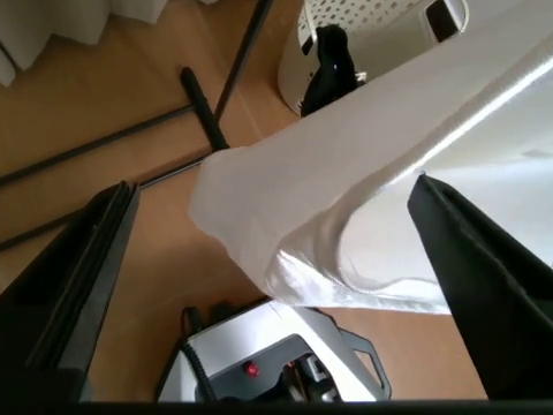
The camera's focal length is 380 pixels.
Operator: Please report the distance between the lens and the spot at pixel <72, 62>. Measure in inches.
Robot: 41.4 in
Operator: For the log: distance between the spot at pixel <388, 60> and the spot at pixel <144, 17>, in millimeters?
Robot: 809 mm
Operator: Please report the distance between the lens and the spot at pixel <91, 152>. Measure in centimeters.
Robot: 102.6 cm
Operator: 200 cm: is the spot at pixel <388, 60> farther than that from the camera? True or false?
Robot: false
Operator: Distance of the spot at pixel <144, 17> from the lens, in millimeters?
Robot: 1079 mm
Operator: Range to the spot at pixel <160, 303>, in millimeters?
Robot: 1028 mm
